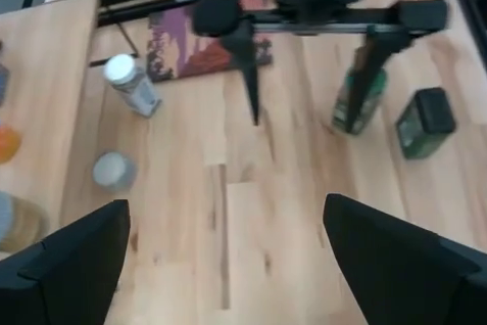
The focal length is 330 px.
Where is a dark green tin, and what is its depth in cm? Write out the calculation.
Position in the image: (425, 124)
Edge pixels: (414, 94), (433, 151)
Apparent size = sqrt((433 - 414)^2 + (151 - 94)^2) = 60 px
Real size ≈ 7.1 cm
Depth = focal length * real size / apparent size = 330 * 7.1 / 60 = 39.0 cm
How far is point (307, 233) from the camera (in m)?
0.425
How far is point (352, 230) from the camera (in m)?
0.090
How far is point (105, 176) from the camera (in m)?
0.491
